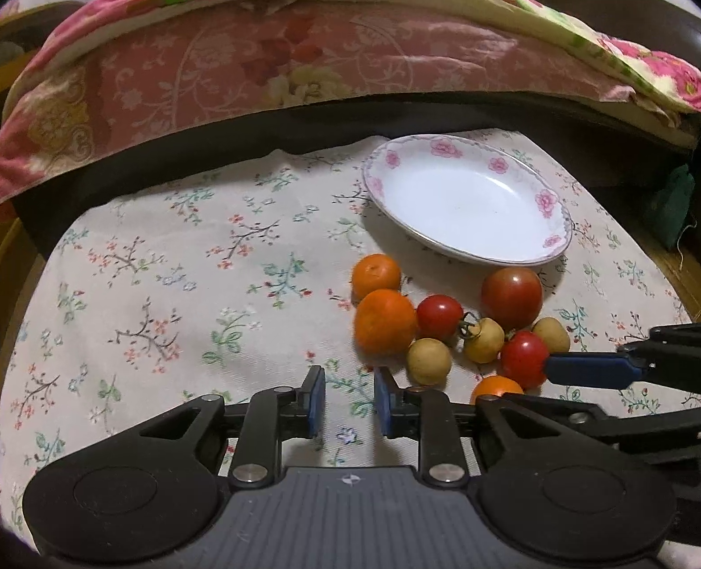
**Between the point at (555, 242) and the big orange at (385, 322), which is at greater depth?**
point at (555, 242)

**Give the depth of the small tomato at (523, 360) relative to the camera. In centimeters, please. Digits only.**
16.2

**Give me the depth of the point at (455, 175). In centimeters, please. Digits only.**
30.5

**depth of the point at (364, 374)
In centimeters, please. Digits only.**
18.4

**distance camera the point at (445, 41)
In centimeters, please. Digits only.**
29.3

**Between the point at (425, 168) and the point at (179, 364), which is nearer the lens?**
point at (179, 364)

